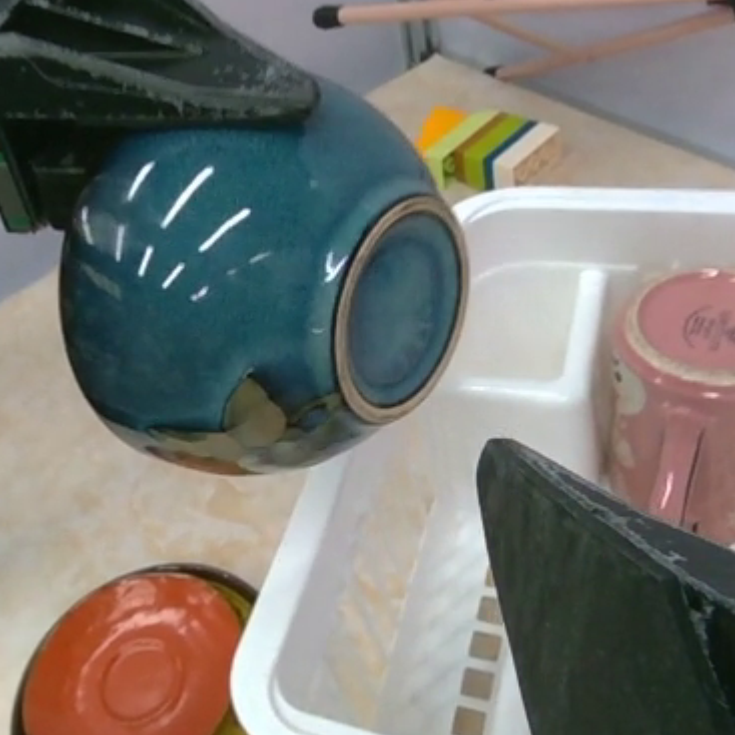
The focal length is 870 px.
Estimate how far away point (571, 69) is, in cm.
76.4
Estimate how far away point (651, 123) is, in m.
0.721
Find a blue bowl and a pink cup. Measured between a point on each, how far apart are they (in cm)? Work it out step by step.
Blue bowl: at (267, 279), depth: about 20.1 cm
Pink cup: at (715, 333), depth: about 38.6 cm
Offset across the image: about 20.6 cm
Depth offset = 38.6 - 20.1 = 18.5 cm
Total distance = sqrt(offset across the image^2 + depth offset^2) = sqrt(20.6^2 + 18.5^2) = 27.7 cm
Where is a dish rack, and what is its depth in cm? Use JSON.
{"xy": [379, 699], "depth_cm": 41.3}
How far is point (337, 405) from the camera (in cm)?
21.5
